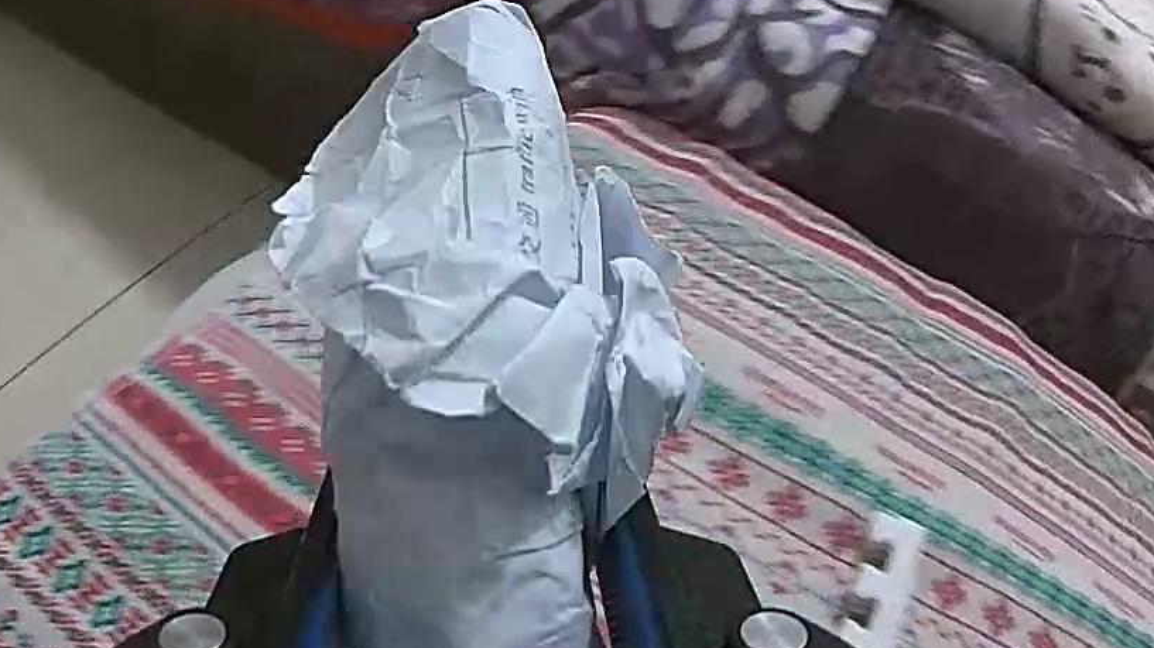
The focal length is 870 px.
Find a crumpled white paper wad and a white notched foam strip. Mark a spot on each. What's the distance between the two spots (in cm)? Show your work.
Crumpled white paper wad: pixel (480, 369), depth: about 8.8 cm
White notched foam strip: pixel (890, 579), depth: about 30.2 cm
Gap in the image plane: about 19.9 cm
Depth gap = 30.2 - 8.8 = 21.4 cm
Total distance = sqrt(gap in the image plane^2 + depth gap^2) = sqrt(19.9^2 + 21.4^2) = 29.2 cm
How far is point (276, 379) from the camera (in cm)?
33.7
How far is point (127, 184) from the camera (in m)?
0.775
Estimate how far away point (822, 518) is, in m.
0.333
